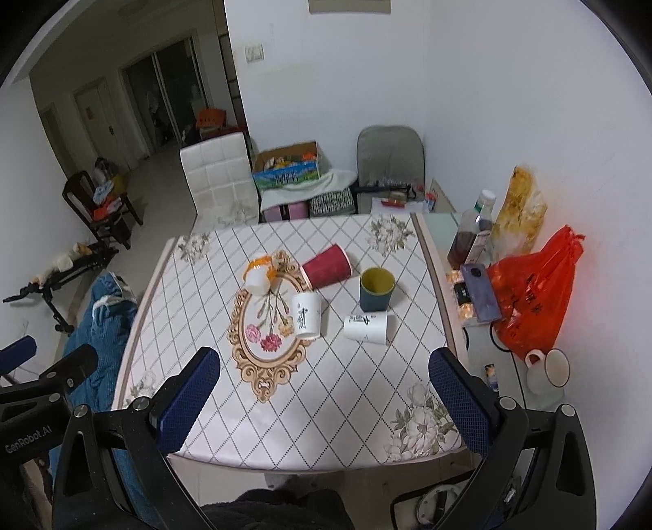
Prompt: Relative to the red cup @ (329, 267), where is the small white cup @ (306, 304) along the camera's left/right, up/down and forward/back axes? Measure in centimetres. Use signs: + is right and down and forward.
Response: (-5.4, 8.7, -5.6)

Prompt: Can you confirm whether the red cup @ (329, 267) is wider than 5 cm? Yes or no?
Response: Yes.

